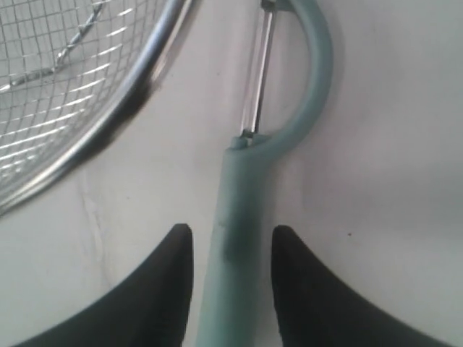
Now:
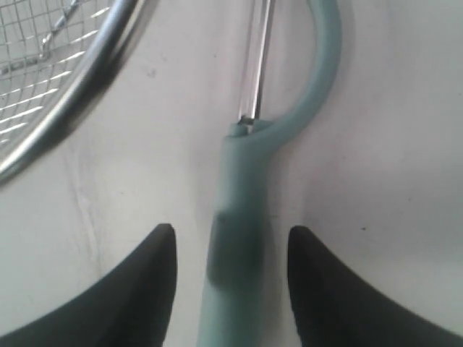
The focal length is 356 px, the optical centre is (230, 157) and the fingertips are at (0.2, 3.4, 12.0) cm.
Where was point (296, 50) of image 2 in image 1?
[293, 71]
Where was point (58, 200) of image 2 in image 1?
[67, 204]
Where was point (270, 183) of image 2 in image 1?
[268, 192]
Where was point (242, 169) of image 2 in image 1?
[243, 179]
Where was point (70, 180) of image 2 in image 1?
[78, 186]
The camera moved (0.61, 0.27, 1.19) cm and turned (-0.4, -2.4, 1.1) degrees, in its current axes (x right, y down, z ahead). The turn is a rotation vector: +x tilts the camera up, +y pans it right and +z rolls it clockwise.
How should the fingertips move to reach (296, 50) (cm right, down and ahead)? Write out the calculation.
In image 1: (293, 71)
Lens distortion: small
Without the rotation = (293, 71) rotated by (0.4, 2.4, -1.1) degrees = (307, 66)
Disparity in y = 66 − 50 = 16 px
Pixels from centre = 66 − 157 = -91 px
Depth = (focal length × move down − pixels from centre × move ahead) ÷ disparity = (356 × 0.27 − (-91) × 1.19) ÷ 16 = (96.12 − (-108.29)) ÷ 16 = 204.41 ÷ 16 = 12.8 cm
Right of the camera = (x − centre x) × depth ÷ focal length = (296 − 230) × 12.8 ÷ 356 = 2.4 cm
Down from the camera = (y − centre y) × depth ÷ focal length = (50 − 157) × 12.8 ÷ 356 = -3.8 cm
Offset = (right, down, depth) − fingertips = (2.4, -3.8, 12.8) − (0.2, 3.4, 12.0) = (2.2, -7.2, 0.8) cm
Between the fingers? no
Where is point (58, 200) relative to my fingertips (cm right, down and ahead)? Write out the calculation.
In image 1: (67, 204)
Lens distortion: small
Without the rotation = (67, 204) rotated by (0.4, 2.4, -1.1) degrees = (86, 204)
Disparity in x = 86 − 58 = 28 px
Pixels from centre = 86 − 230 = -144 px
Depth = (focal length × move right − pixels from centre × move ahead) ÷ disparity = (356 × 0.61 − (-144) × 1.19) ÷ 28 = (217.16 − (-171.36)) ÷ 28 = 388.52 ÷ 28 = 13.9 cm
Right of the camera = (x − centre x) × depth ÷ focal length = (58 − 230) × 13.9 ÷ 356 = -6.7 cm
Down from the camera = (y − centre y) × depth ÷ focal length = (200 − 157) × 13.9 ÷ 356 = 1.7 cm
Offset = (right, down, depth) − fingertips = (-6.7, 1.7, 13.9) − (0.2, 3.4, 12.0) = (-6.9, -1.7, 1.9) cm
Between the fingers? no
